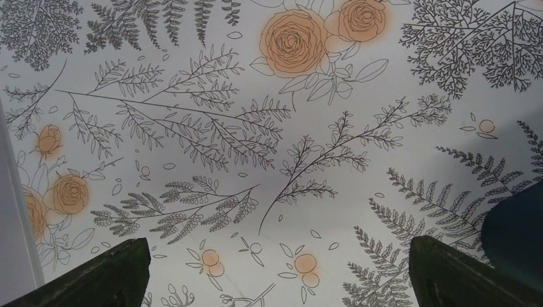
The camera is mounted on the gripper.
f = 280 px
The camera sees the point at <163, 288> at a depth of seventeen centimetres.
Along the camera's viewing axis, the point at <275, 283> is sixteen centimetres out.
Relative to the camera, the point at <346, 199> sits at a depth of sixteen centimetres.
The distance from the camera to the point at <454, 281> is seven centimetres.
Of the point at <419, 254> and the point at <314, 36>, the more remote from the camera is the point at <314, 36>.
Judging by eye, the point at <414, 139> is fifteen centimetres from the camera.
A straight line from the point at <275, 283> to the point at <163, 288> would be seven centimetres long.
The point at <419, 254> and the point at <346, 199> are seven centimetres apart.
